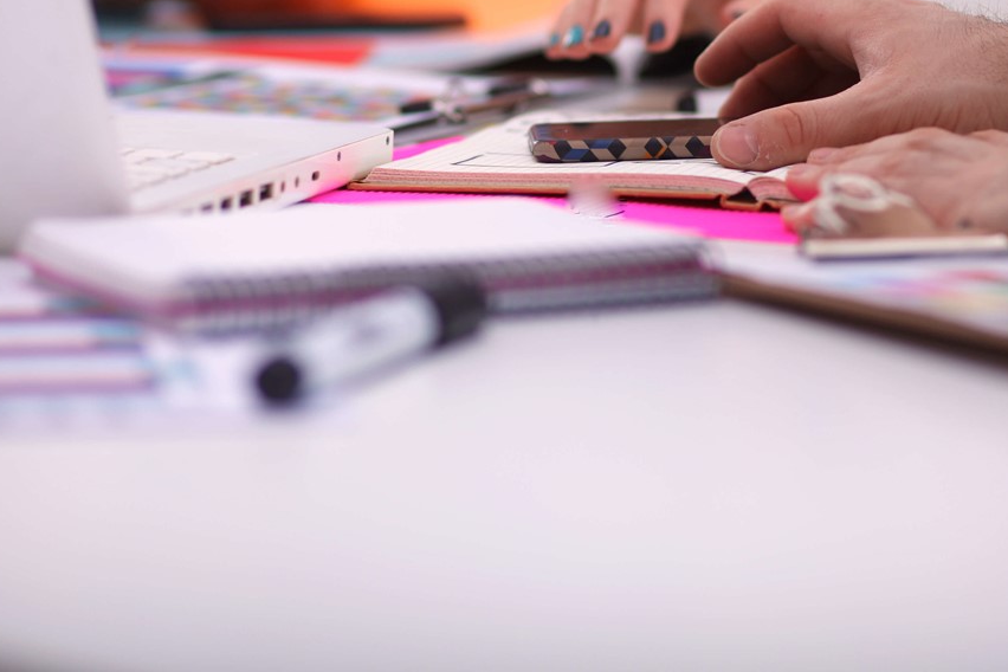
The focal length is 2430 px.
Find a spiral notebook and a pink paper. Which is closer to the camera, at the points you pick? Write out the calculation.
Spiral notebook: at (359, 257), depth: about 74.4 cm
Pink paper: at (631, 210), depth: about 91.8 cm
Comparison: 74.4 < 91.8
Closer: spiral notebook
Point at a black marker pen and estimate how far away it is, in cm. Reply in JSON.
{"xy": [369, 338], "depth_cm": 67.1}
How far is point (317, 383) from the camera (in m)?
0.651
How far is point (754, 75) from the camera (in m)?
1.037
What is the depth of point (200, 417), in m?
0.642
